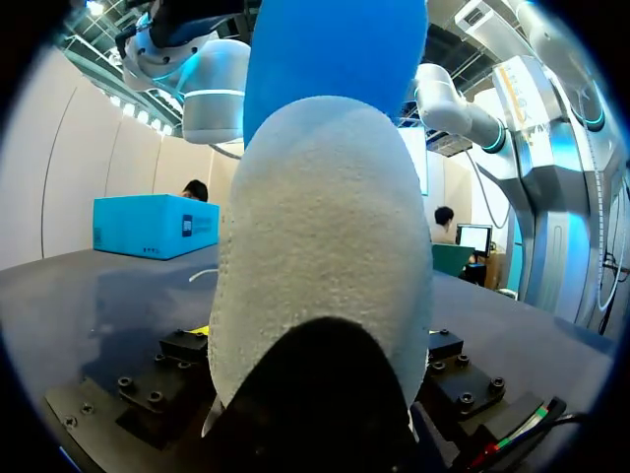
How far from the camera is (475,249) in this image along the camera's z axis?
1882 millimetres

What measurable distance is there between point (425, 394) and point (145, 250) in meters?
0.514

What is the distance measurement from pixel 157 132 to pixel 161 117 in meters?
3.547

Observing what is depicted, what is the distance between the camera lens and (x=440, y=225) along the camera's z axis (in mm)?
1890

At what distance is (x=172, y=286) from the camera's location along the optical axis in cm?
23.5

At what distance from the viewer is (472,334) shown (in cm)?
14.9

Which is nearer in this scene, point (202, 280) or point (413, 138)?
point (202, 280)

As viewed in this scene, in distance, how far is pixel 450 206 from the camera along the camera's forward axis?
7.286ft

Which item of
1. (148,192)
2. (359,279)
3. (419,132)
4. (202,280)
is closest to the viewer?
(359,279)

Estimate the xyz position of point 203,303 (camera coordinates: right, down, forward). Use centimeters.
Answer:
(-12.4, 7.0, 20.5)

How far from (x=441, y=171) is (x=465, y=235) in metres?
0.832

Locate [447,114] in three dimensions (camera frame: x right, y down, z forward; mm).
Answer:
(316, -297, 346)

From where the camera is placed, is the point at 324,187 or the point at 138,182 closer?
the point at 324,187

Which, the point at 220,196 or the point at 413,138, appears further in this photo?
the point at 220,196

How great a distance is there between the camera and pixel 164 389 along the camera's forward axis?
1.47 inches

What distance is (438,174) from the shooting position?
2.121 metres

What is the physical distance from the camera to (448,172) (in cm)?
217.5

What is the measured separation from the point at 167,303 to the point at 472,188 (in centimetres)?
353.1

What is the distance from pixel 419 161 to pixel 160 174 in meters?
2.810

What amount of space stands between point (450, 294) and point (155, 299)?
1.391 ft

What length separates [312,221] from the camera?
0.152 feet

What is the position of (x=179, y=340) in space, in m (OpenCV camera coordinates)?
(-0.054, 0.040, 0.065)

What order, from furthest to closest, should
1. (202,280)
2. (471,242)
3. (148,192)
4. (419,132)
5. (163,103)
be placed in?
(163,103)
(471,242)
(148,192)
(419,132)
(202,280)
